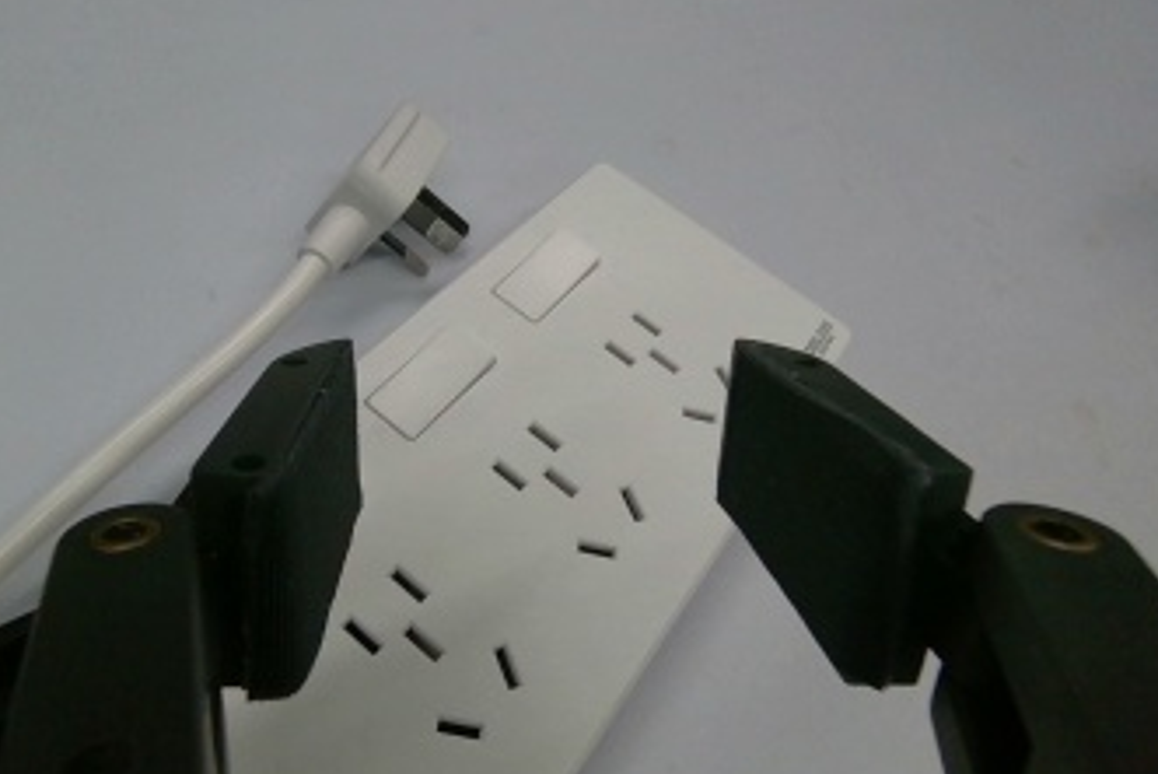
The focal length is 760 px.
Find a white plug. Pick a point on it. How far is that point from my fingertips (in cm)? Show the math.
Where the fingertips would meet: at (557, 406), depth: about 11.2 cm
White plug: at (383, 194), depth: about 18.5 cm
Ahead = object depth - fingertip depth = 18.5 - 11.2 = 7.3 cm
Right of the fingertips: about -3.6 cm
Down from the fingertips: about -5.0 cm
Distance = sqrt(ahead^2 + right^2 + down^2) = sqrt(7.3^2 + (-3.6)^2 + (-5.0)^2) = 9.6 cm
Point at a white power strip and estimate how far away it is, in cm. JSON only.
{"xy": [544, 530], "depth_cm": 15.4}
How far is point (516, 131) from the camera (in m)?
0.255
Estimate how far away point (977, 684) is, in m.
0.068
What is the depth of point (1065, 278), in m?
0.270
